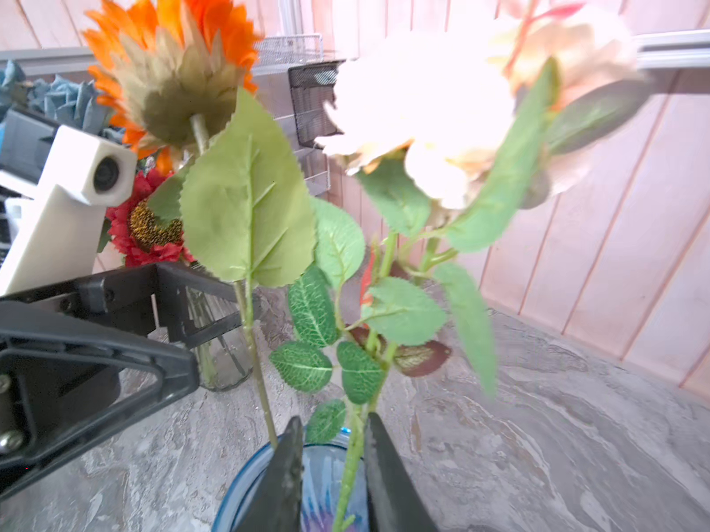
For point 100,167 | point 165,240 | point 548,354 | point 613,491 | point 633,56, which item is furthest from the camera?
point 548,354

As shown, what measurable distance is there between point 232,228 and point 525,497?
1.338 ft

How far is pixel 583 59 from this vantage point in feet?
0.377

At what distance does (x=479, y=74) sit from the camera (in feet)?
0.295

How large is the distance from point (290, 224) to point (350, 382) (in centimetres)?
7.8

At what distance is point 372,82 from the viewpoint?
98 millimetres

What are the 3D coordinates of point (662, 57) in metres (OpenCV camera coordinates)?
(0.311, -0.200, 0.327)

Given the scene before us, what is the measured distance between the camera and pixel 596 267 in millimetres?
480

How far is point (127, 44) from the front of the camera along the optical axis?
4.92 inches

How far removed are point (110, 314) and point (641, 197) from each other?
0.585m

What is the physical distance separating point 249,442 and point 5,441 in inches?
13.12

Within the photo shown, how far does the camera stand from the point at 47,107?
237 millimetres

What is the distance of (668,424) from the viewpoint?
40.5 cm

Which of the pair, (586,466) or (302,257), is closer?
(302,257)

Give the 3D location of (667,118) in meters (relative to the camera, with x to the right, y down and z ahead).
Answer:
(0.361, -0.162, 0.375)

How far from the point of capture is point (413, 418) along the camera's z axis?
0.412 m

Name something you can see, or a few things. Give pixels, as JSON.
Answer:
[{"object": "rose stem", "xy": [353, 453]}, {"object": "clear jar", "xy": [217, 363]}]

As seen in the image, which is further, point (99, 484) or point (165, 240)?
point (99, 484)
